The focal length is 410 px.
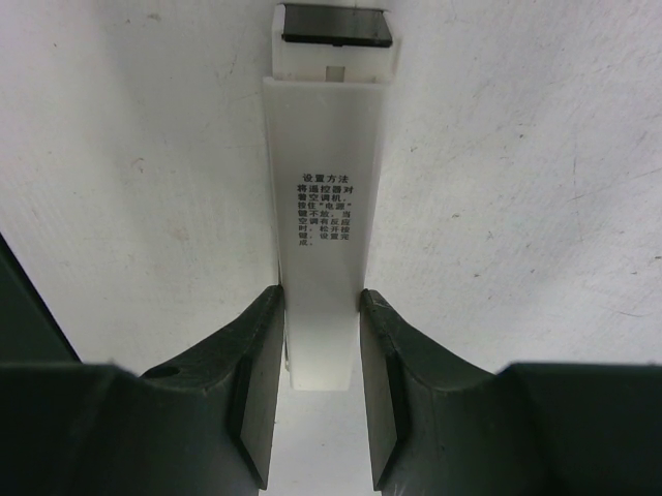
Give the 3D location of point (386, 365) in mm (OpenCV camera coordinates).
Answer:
(13, 27, 91)

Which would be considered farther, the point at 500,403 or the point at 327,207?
the point at 327,207

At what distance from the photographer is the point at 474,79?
118 millimetres

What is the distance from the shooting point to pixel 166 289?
0.182 meters

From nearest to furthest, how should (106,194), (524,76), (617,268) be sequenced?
(524,76) < (106,194) < (617,268)

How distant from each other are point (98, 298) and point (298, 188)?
0.420ft

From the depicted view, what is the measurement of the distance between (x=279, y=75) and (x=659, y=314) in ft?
0.758

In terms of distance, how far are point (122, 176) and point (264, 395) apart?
0.287ft

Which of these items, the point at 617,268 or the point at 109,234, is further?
the point at 617,268

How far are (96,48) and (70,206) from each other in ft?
0.205

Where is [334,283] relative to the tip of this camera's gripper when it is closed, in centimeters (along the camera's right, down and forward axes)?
(0.5, -0.6, -1.0)

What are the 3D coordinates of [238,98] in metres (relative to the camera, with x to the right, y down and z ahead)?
(-0.027, -0.044, 0.120)

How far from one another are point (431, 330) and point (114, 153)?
165 mm

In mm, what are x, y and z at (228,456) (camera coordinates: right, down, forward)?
(-18, 36, 70)

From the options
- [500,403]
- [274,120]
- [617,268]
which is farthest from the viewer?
[617,268]

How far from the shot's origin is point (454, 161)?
0.455 feet

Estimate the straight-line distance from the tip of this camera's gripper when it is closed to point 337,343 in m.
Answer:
0.029

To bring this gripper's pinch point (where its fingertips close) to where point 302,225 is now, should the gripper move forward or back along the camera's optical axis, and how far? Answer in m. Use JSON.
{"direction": "back", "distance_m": 0.029}

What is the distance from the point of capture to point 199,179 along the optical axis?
0.140 metres

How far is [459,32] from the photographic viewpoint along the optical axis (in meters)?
0.109

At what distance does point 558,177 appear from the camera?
5.69 inches

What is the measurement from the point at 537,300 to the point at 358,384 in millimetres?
118

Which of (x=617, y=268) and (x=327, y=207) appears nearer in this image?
(x=327, y=207)

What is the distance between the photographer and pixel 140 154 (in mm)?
132

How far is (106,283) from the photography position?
0.178 m

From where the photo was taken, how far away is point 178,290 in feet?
0.598

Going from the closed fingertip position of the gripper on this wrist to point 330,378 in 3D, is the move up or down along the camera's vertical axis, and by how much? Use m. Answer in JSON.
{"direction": "down", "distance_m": 0.043}
